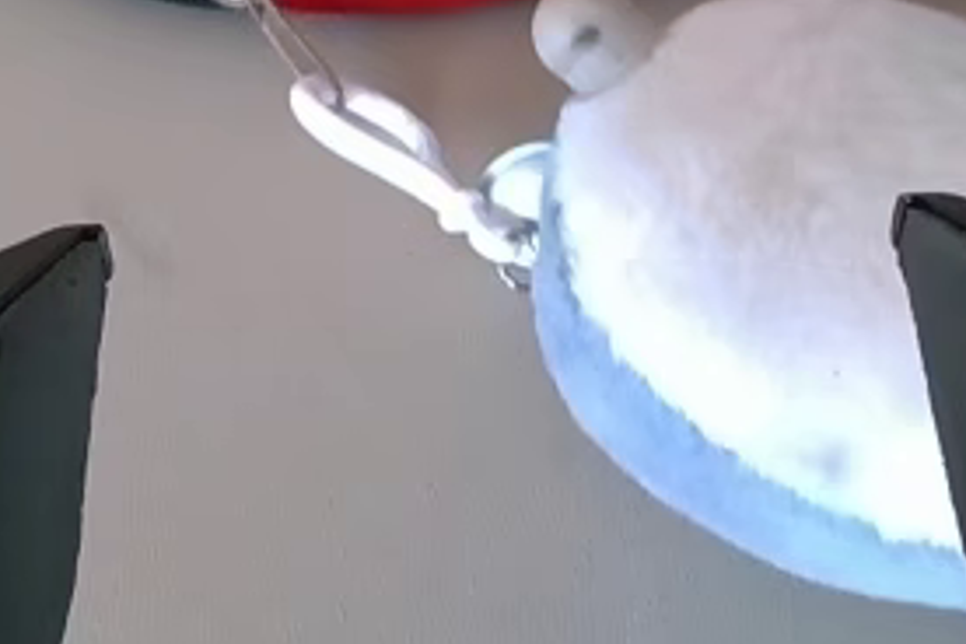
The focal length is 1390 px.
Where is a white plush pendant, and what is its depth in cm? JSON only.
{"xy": [701, 218], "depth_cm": 16.6}
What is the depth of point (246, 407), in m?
0.215
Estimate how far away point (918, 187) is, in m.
0.165
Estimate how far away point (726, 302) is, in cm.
16.3
